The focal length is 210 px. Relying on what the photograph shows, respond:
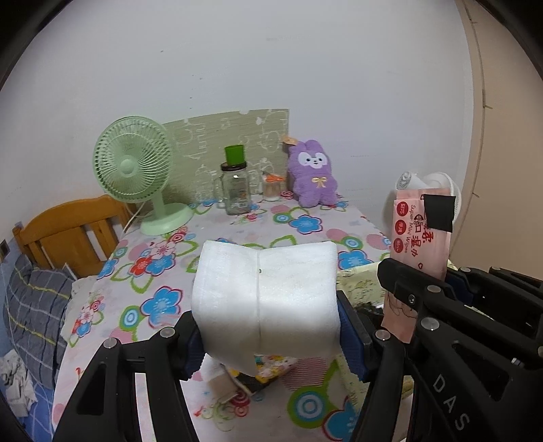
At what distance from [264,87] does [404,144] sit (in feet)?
1.966

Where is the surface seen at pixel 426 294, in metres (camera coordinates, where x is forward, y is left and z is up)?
(0.068, -0.064, -0.024)

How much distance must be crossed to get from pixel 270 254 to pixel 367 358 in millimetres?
74

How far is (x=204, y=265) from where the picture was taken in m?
0.102

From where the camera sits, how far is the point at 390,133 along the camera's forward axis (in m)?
0.649

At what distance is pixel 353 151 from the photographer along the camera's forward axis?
674 mm

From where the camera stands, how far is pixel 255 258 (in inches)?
4.47

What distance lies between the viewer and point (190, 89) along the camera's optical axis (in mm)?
473

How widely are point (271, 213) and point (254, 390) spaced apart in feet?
1.489

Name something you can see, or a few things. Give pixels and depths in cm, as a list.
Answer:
- white foam block [266, 299]: 9.2 cm

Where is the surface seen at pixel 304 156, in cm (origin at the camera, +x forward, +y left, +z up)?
(58.3, -9.3, 24.1)

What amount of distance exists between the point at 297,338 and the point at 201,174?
0.647 metres

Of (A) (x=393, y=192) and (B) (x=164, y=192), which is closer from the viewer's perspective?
(B) (x=164, y=192)

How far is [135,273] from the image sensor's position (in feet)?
1.248

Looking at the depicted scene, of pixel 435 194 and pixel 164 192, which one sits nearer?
pixel 435 194

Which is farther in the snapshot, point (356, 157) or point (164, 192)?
point (356, 157)

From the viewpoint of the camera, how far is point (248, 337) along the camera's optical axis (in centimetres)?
8.1

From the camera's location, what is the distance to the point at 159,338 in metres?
0.067
